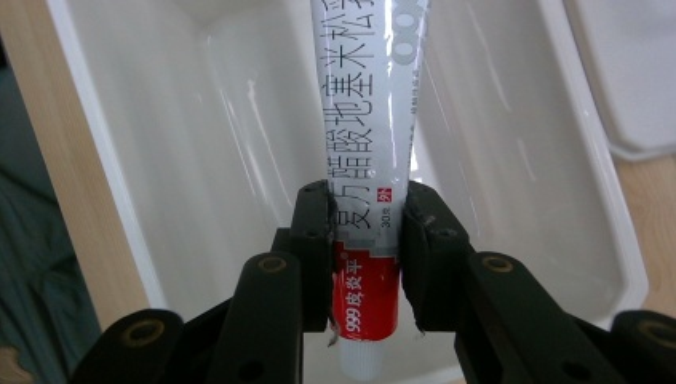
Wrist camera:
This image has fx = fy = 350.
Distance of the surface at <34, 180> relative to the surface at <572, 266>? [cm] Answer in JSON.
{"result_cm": 48.9}

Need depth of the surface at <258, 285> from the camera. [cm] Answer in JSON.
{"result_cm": 6.5}

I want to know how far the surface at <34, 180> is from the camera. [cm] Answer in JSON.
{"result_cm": 34.8}

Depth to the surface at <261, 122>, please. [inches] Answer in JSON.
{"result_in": 10.1}

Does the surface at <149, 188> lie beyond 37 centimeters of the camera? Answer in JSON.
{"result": false}

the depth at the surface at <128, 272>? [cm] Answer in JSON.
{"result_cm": 27.8}

